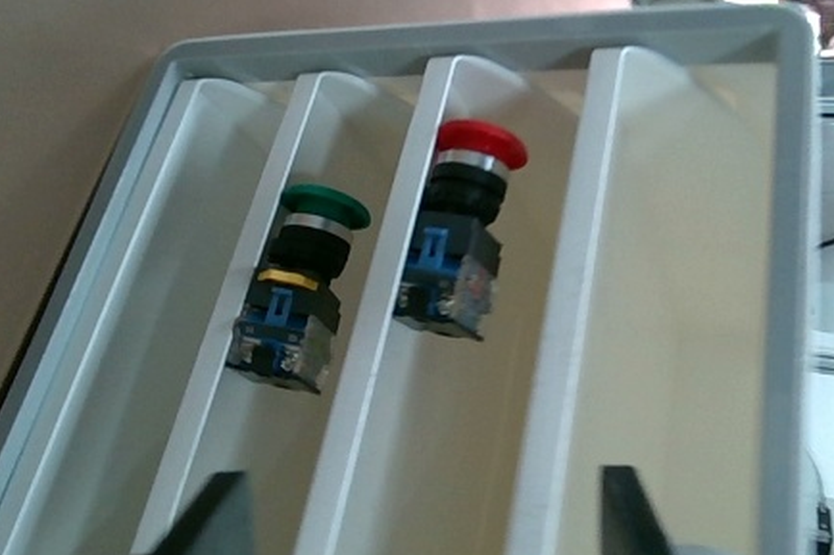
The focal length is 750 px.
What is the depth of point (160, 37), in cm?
35.7
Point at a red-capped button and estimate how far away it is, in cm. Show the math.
Pixel: (489, 139)
Opposite edges: (438, 130), (527, 153)
Span in the image = √((527 - 438)² + (153 - 130)²) = 92 px
True span ≈ 3.5 cm
Depth = focal length × true span / span in the image = 750 × 3.5 / 92 = 28.5 cm
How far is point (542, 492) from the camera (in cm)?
21.1
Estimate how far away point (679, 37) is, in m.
0.270
